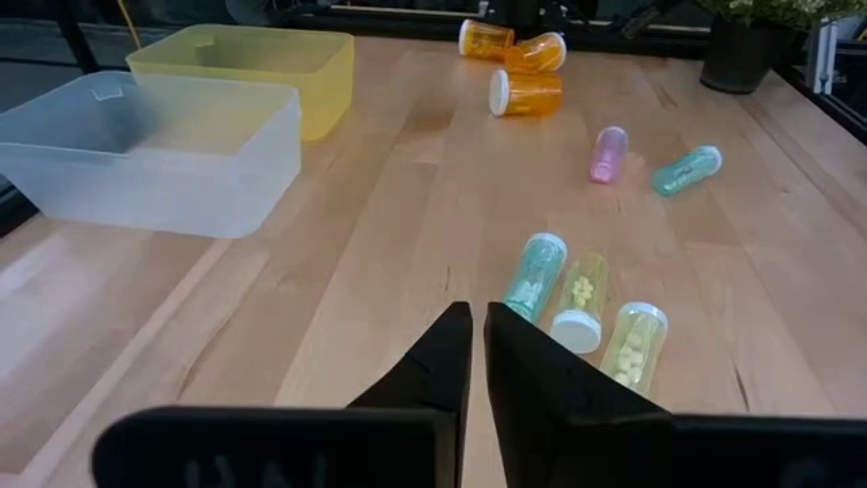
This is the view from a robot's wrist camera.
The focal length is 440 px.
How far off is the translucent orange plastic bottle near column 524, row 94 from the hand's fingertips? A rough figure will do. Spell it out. four hundred ten millimetres
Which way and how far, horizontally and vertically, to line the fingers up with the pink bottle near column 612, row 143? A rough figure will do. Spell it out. one hundred forty-seven millimetres to the right / ten millimetres up
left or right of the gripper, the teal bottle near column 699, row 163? right
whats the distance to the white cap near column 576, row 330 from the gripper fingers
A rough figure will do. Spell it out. one hundred forty-nine millimetres
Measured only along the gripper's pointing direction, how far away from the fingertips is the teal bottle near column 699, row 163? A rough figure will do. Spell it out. two hundred eighty-one millimetres
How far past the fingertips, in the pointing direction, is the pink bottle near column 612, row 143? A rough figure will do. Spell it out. three hundred seven millimetres
